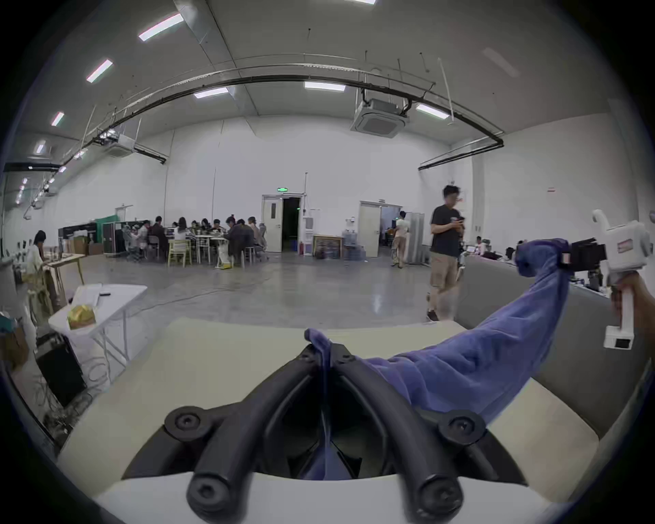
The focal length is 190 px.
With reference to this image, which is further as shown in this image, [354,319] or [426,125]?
[426,125]

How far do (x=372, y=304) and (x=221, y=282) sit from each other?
107.35 inches

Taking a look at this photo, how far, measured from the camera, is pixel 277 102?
4.986 m

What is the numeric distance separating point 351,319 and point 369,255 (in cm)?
519.3

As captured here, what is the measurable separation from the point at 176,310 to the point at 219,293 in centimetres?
81.5

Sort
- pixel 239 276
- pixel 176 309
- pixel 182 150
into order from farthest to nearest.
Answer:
1. pixel 182 150
2. pixel 239 276
3. pixel 176 309

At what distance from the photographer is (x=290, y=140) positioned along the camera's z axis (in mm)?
6103

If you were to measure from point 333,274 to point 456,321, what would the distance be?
11.628 feet

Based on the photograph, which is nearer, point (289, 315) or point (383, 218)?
point (289, 315)

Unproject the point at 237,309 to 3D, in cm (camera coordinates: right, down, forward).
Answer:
(-117.6, 61.4, 230.7)

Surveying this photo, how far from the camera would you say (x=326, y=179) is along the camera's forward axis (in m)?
6.580

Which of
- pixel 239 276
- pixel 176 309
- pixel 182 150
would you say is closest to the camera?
pixel 176 309

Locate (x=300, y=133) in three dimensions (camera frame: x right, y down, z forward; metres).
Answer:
(-1.012, -4.782, 6.076)

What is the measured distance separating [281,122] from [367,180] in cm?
395.7

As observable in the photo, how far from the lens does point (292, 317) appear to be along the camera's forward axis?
7.577 ft

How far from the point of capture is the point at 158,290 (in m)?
2.453

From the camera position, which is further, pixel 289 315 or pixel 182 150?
pixel 182 150

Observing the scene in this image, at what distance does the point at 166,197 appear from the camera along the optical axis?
5751mm

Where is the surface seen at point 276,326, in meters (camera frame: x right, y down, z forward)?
(-0.567, 0.709, 2.034)

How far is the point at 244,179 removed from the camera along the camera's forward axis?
6.188 meters

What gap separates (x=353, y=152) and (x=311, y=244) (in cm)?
383.2

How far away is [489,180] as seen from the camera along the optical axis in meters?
5.553

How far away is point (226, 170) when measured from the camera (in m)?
5.991
